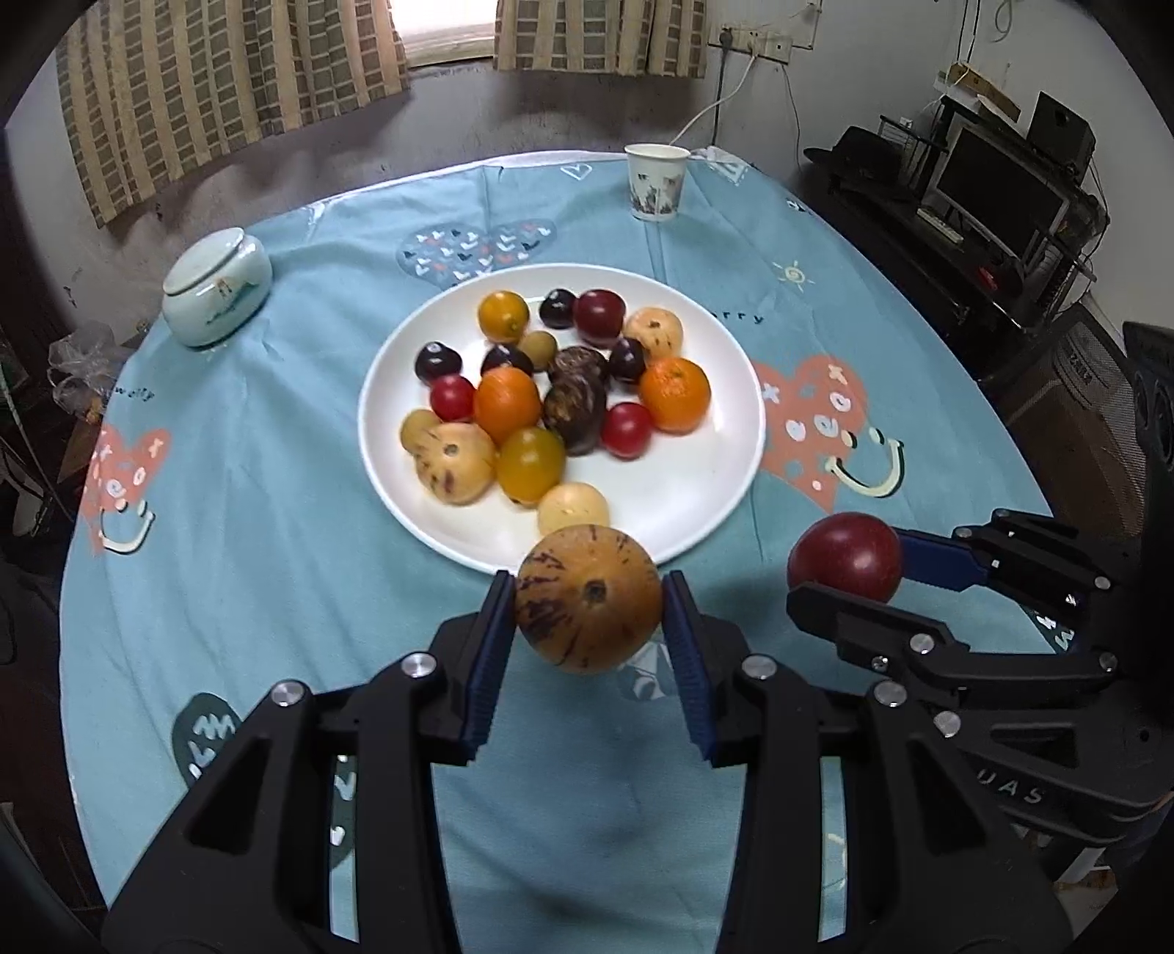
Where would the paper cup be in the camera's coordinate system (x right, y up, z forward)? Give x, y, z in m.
(0.070, 0.313, 0.394)

